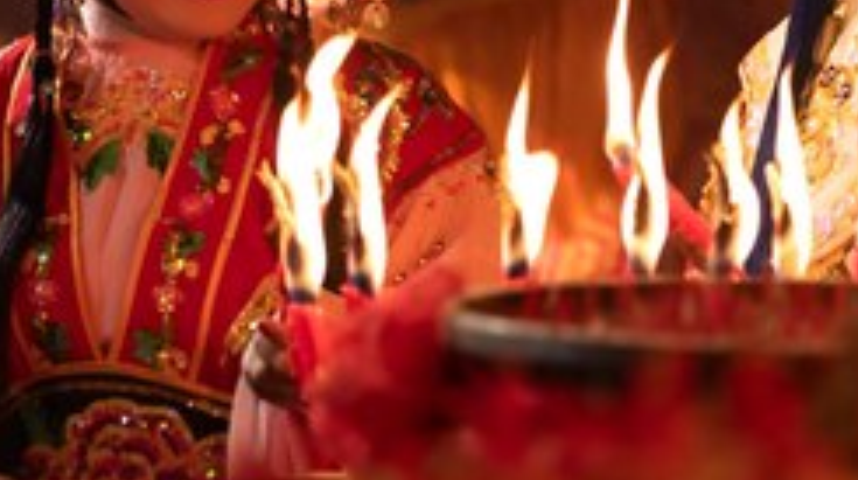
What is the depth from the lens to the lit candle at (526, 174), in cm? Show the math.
Edge pixels: (526, 72), (526, 276)
Physical span across the line of sight ≈ 15.1 cm
Apparent span = 276 - 72 = 204 px
Focal length ≈ 3200 px
Depth = focal length · physical span / apparent span = 3200 · 15.1 / 204 = 236.9 cm
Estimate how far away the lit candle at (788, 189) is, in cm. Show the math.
Edge pixels: (788, 76), (794, 278)
Physical span across the line of sight ≈ 16.8 cm
Apparent span = √((794 - 788)² + (278 - 76)²) = 202 px
Depth = focal length · physical span / apparent span = 3200 · 16.8 / 202 = 266.1 cm
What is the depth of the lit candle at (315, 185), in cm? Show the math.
Edge pixels: (323, 40), (287, 374)
Physical span across the line of sight ≈ 25.0 cm
Apparent span = √((323 - 287)² + (374 - 40)²) = 336 px
Depth = focal length · physical span / apparent span = 3200 · 25.0 / 336 = 238.1 cm
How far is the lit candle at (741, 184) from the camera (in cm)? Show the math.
Edge pixels: (737, 97), (743, 274)
Physical span across the line of sight ≈ 14.2 cm
Apparent span = √((743 - 737)² + (274 - 97)²) = 177 px
Depth = focal length · physical span / apparent span = 3200 · 14.2 / 177 = 256.7 cm
